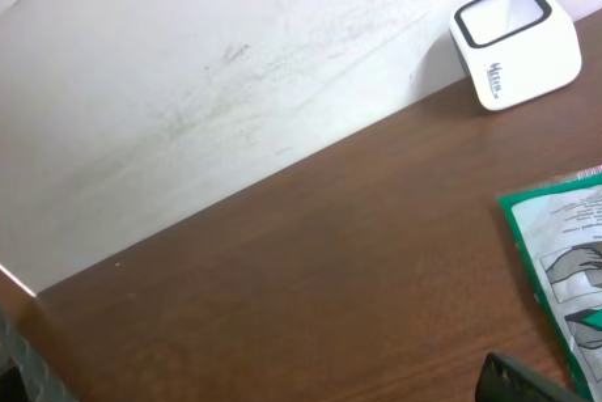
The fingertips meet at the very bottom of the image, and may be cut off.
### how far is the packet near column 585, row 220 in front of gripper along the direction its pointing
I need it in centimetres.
17.1 cm

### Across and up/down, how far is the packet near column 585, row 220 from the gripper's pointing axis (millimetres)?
right by 215 mm, down by 35 mm

